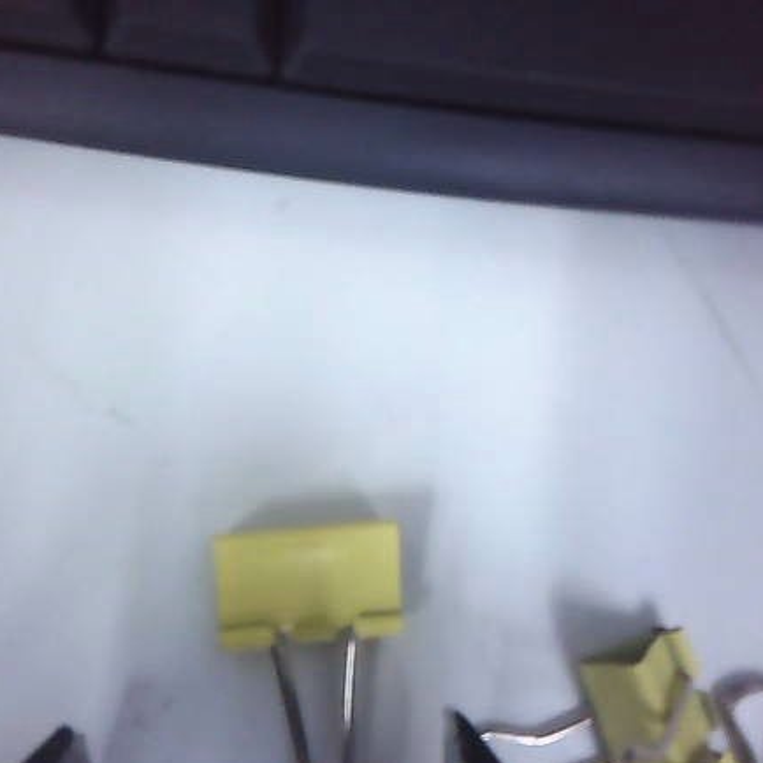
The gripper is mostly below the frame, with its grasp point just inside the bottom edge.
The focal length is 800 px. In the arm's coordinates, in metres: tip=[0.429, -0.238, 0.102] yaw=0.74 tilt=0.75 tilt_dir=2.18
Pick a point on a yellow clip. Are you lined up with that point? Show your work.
Yellow clip: at (308, 584)
Spot straight below the gripper: (260, 728)
Gap right in the picture ≈ 0.006 m
Gap up in the picture ≈ 0.019 m
Picture right, in the arm's axes = (cos(yaw), sin(yaw)) = (cos(0.74), sin(0.74)) = (0.738, 0.674)
Picture up, in the arm's axes = (-sin(yaw), cos(yaw)) = (-0.674, 0.738)
Move = gap right × picture right + gap up × picture up = 0.006 × (0.738, 0.674) + 0.019 × (-0.674, 0.738) = (-0.008, 0.018) m
Target = tip + move = (0.429, -0.238) + (-0.008, 0.018) = (0.421, -0.220) m
Length of the move = √((-0.008)² + 0.018²) = 0.01970 m
Lined up (within 0.02 m)? 0.01970 < 0.02, so yes
